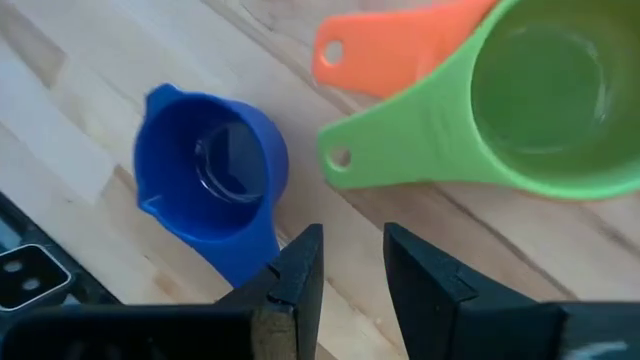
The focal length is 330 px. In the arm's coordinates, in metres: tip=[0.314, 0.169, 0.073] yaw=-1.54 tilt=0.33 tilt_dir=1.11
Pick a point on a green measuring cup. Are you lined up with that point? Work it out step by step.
Green measuring cup: pixel (518, 119)
Going straight down, the gripper lands at: (385, 184)
Gap right in the picture ≈ 0.064 m
Gap up in the picture ≈ 0.038 m
Picture right, in the arm's axes = (cos(yaw), sin(yaw)) = (cos(-1.54), sin(-1.54)) = (0.031, -1.000)
Picture up, in the arm's axes = (-sin(yaw), cos(yaw)) = (1.000, 0.031)
Move = gap right × picture right + gap up × picture up = 0.064 × (0.031, -1.000) + 0.038 × (1.000, 0.031) = (0.040, -0.063) m
Goal = tip + move = (0.314, 0.169) + (0.040, -0.063) = (0.354, 0.106) m
Length of the move = √(0.040² + (-0.063)²) = 0.075 m
Lined up (within 0.02 m)? 0.075 ≥ 0.02, so no
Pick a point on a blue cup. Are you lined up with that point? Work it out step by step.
Blue cup: pixel (212, 160)
Going straight down, the gripper lands at: (385, 184)
Gap right in the picture ≈ -0.107 m
Gap up in the picture ≈ 0.011 m
Picture right, in the arm's axes = (cos(yaw), sin(yaw)) = (cos(-1.54), sin(-1.54)) = (0.031, -1.000)
Picture up, in the arm's axes = (-sin(yaw), cos(yaw)) = (1.000, 0.031)
Move = gap right × picture right + gap up × picture up = -0.107 × (0.031, -1.000) + 0.011 × (1.000, 0.031) = (0.008, 0.107) m
Goal = tip + move = (0.314, 0.169) + (0.008, 0.107) = (0.322, 0.276) m
Length of the move = √(0.008² + 0.107²) = 0.107 m
Lined up (within 0.02 m)? 0.107 ≥ 0.02, so no
